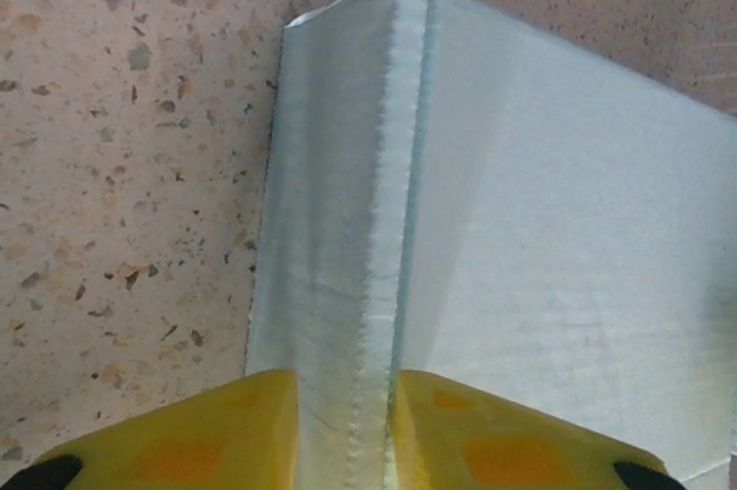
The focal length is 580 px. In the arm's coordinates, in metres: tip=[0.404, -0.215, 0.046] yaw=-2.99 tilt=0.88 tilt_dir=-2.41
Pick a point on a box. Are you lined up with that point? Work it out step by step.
Box: at (573, 247)
Where the gripper would land, going straight down: (344, 399)
Offset right in the picture ~ 0.059 m
Offset up in the picture ~ 0.020 m
Picture right, in the arm's axes = (cos(yaw), sin(yaw)) = (cos(-2.99), sin(-2.99)) = (-0.989, -0.151)
Picture up, in the arm's axes = (-sin(yaw), cos(yaw)) = (0.151, -0.989)
Move = offset right * picture right + offset up * picture up = 0.059 * (-0.989, -0.151) + 0.020 * (0.151, -0.989) = (-0.055, -0.029) m
New position = tip + move = (0.404, -0.215) + (-0.055, -0.029) = (0.349, -0.244) m
Length of the move = sqrt((-0.055)**2 + (-0.029)**2) = 0.062 m
Lined up (within 0.02 m)? 0.062 >= 0.02, so no
